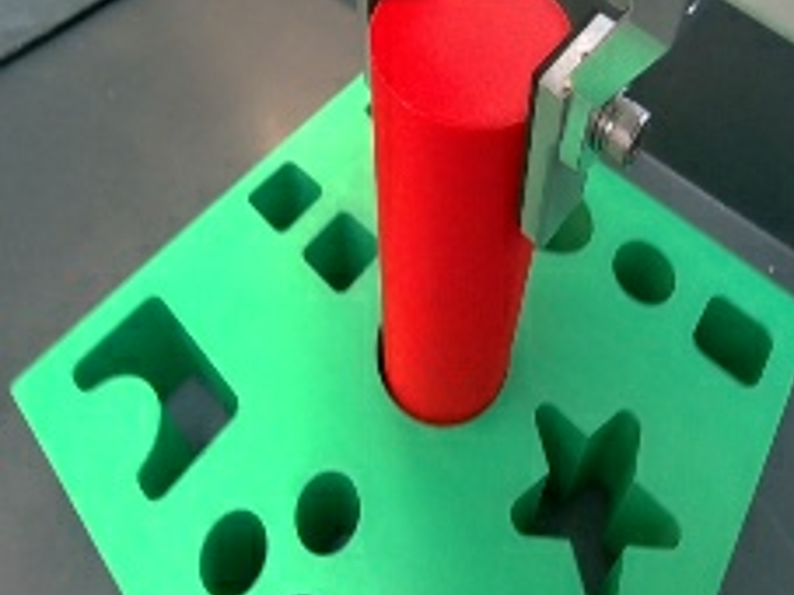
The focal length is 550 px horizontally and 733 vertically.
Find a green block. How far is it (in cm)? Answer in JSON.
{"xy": [187, 498], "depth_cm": 18.7}
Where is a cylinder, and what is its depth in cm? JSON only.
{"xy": [456, 47], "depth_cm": 13.3}
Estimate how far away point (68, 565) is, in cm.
22.3
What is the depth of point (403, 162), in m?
0.14
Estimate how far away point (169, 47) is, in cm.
39.4
